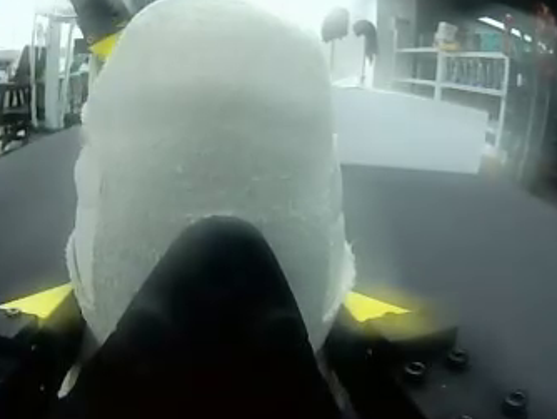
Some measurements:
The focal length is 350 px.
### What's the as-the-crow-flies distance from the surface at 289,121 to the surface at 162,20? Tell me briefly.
Just about 35 mm.

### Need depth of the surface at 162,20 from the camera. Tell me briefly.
64 mm or so.

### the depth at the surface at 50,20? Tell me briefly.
Maybe 1512 mm.

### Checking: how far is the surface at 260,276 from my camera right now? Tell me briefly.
That's 67 mm.

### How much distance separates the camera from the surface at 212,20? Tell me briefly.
Depth: 64 mm.

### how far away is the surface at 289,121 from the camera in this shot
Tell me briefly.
That's 71 mm.

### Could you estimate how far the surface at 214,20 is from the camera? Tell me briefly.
Looks like 64 mm.

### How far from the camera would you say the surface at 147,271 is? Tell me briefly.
Roughly 68 mm from the viewpoint.

